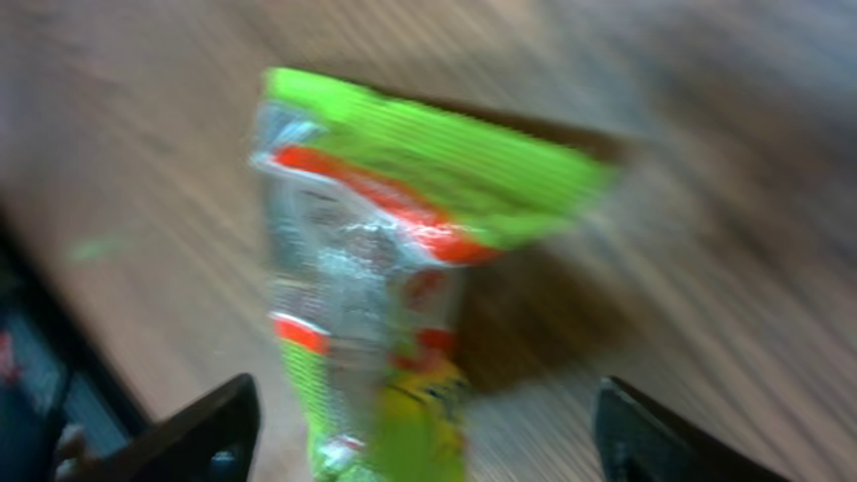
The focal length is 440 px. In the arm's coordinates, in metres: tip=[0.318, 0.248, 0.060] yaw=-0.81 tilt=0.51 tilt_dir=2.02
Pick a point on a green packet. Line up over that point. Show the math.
Green packet: at (411, 189)
Where the gripper would land: (517, 292)
Offset right in the image ≈ -0.027 m
Offset up in the image ≈ 0.038 m
Image right, in the arm's axes = (cos(yaw), sin(yaw)) = (cos(-0.81), sin(-0.81)) = (0.689, -0.724)
Image up, in the arm's axes = (-sin(yaw), cos(yaw)) = (0.724, 0.689)
Move = offset right · image right + offset up · image up = -0.027 · (0.689, -0.724) + 0.038 · (0.724, 0.689) = (0.009, 0.046) m
Goal = tip + move = (0.318, 0.248) + (0.009, 0.046) = (0.327, 0.294) m
Distance to move = √(0.009² + 0.046²) = 0.047 m
Lined up already (within 0.02 m)? 0.047 ≥ 0.02, so no
